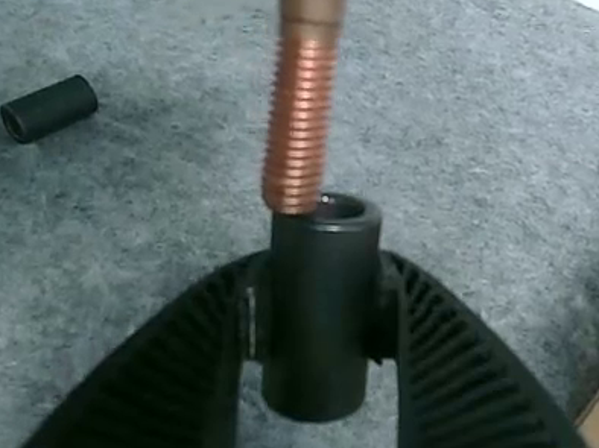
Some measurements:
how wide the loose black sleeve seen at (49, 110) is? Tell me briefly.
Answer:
Best guess: 1.9 centimetres.
